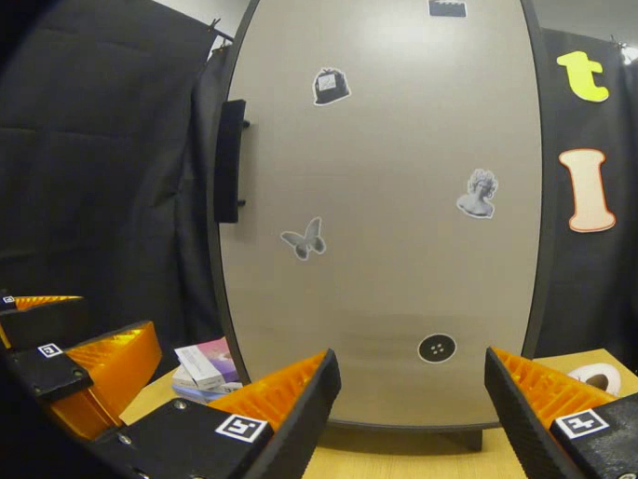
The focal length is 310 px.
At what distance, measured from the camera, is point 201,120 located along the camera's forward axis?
0.968m

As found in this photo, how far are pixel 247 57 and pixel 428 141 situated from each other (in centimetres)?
17.1

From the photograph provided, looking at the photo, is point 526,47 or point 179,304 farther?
point 179,304

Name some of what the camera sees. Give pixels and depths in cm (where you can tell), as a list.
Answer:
- grey cabinet door (380,185): 18.4 cm
- handle (229,160)

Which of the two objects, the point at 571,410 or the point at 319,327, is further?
the point at 319,327

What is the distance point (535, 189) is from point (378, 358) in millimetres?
177

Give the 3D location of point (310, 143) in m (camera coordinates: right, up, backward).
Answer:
(-0.008, 0.073, -0.194)

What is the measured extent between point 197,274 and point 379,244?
0.952m

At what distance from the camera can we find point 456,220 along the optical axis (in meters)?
0.172

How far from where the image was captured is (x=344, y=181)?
19.1cm

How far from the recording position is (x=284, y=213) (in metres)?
0.207

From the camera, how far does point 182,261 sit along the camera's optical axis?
0.992 m

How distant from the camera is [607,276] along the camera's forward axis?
571 mm

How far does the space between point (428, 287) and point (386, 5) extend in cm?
25.0

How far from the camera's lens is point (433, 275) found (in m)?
0.182

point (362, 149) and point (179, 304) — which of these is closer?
point (362, 149)

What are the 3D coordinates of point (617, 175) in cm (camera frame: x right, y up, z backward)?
(86.4, 21.1, -52.7)

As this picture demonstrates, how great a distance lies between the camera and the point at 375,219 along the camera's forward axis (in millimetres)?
188
